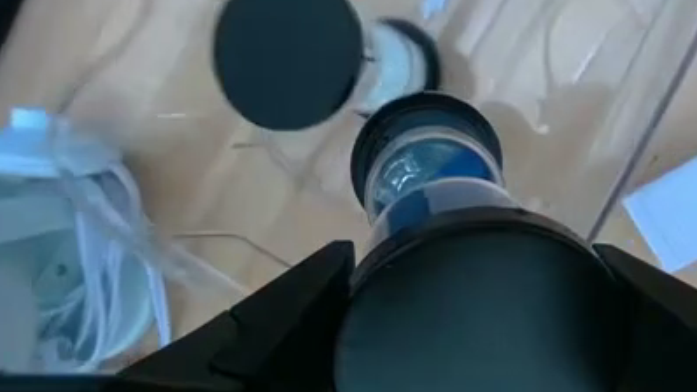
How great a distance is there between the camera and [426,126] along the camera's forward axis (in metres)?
0.17

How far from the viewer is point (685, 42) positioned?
8.25 inches

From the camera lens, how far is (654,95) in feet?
0.71

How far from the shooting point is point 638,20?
0.21 m

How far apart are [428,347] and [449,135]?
9.1cm

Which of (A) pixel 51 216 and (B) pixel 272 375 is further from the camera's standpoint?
(A) pixel 51 216

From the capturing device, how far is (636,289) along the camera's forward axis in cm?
8.1

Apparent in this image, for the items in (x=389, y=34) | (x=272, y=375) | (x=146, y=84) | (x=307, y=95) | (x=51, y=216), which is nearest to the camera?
(x=272, y=375)

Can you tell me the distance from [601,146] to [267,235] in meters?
0.17

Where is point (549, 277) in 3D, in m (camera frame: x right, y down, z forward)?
(0.029, 0.012, 0.080)

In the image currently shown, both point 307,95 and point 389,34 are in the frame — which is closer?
point 307,95

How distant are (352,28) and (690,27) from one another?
0.15 meters

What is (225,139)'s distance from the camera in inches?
11.56

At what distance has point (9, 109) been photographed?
34.0 centimetres

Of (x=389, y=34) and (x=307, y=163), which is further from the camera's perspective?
(x=307, y=163)

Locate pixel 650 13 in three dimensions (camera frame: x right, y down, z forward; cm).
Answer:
(12.2, -7.4, 21.3)

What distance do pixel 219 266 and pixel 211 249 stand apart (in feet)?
0.03

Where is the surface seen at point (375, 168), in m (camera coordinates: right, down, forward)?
(0.008, -0.008, 0.166)

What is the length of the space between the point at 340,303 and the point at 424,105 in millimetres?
99

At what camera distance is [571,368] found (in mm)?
84

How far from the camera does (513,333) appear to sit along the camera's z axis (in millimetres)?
82

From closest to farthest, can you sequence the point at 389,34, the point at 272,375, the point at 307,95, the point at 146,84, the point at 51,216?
the point at 272,375 < the point at 307,95 < the point at 389,34 < the point at 51,216 < the point at 146,84

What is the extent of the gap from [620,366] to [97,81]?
1.002ft
